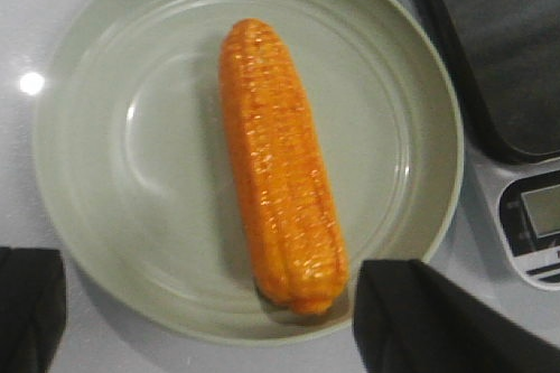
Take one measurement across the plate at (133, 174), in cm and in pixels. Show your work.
Physical span ≈ 19.6 cm
Opposite edges: (34, 144), (462, 144)
Span in pixels = 462 - 34 = 428 px
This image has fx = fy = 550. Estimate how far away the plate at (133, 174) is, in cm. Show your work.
Depth = focal length · physical span / span in pixels = 550 · 19.6 / 428 = 25.2 cm
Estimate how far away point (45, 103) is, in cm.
25.4
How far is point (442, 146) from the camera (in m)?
0.263
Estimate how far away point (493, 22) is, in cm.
27.5
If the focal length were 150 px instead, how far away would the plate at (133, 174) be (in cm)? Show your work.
Depth = focal length · physical span / span in pixels = 150 · 19.6 / 428 = 6.9 cm
